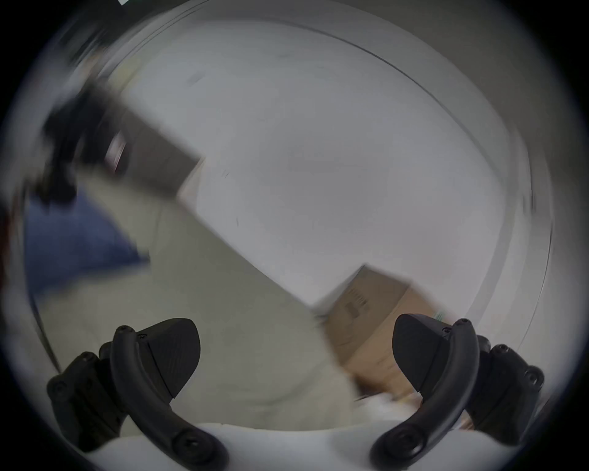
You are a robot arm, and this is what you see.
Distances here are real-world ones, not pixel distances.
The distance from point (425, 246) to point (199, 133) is 2.21 m.
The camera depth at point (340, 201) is 1.21 m.
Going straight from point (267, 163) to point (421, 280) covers 1.54 m.
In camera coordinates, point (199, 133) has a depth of 1.31 m.
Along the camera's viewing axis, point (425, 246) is 1.14 m out.
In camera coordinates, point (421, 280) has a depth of 1.14 m.
